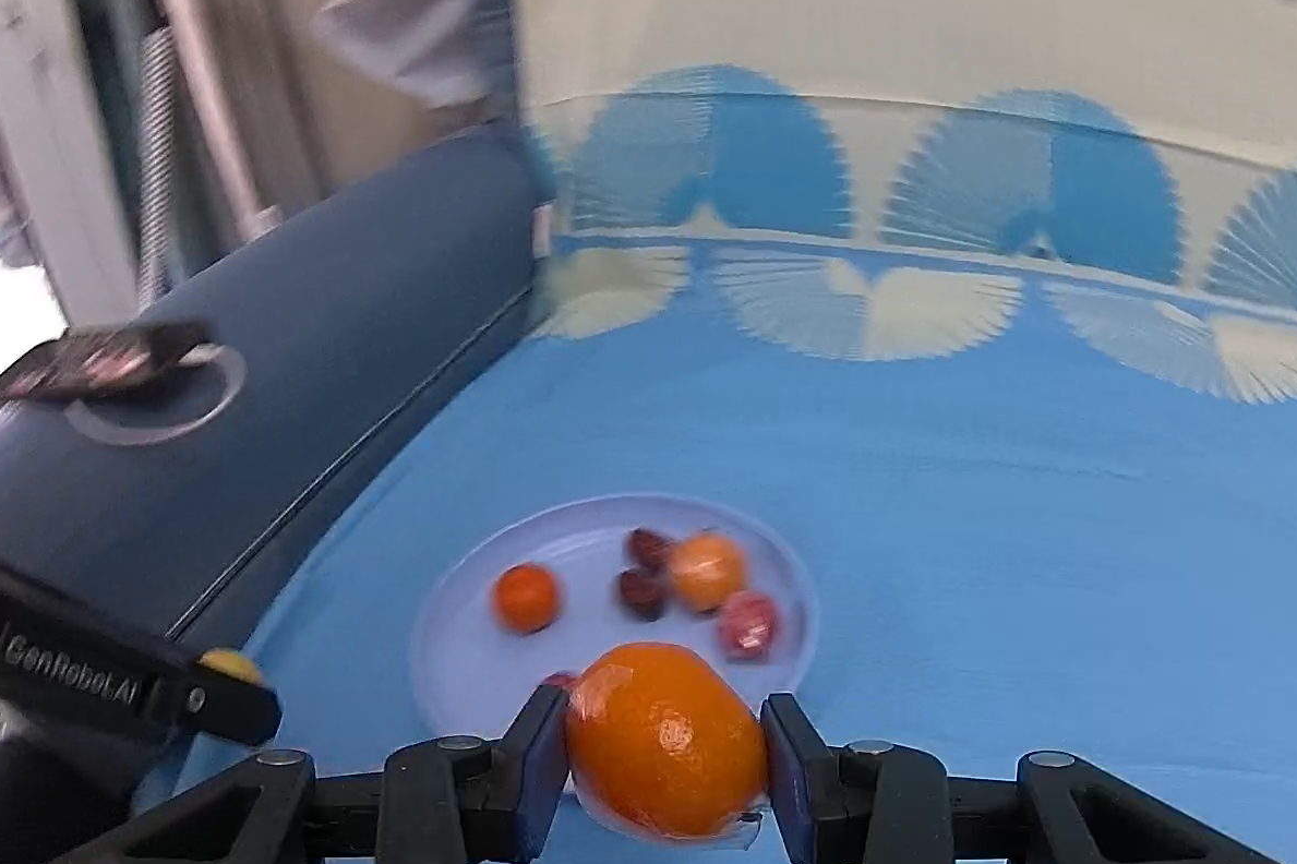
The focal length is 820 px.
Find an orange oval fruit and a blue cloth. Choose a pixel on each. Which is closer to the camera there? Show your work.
Orange oval fruit: pixel (525, 596), depth ≈ 40.8 cm
Blue cloth: pixel (1283, 615), depth ≈ 34.4 cm
Compare the depths: 34.4 < 40.8
Closer: blue cloth
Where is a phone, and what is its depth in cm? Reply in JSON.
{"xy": [88, 359], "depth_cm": 39.4}
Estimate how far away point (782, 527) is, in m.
0.465
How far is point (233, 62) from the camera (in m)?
0.821
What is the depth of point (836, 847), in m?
0.092
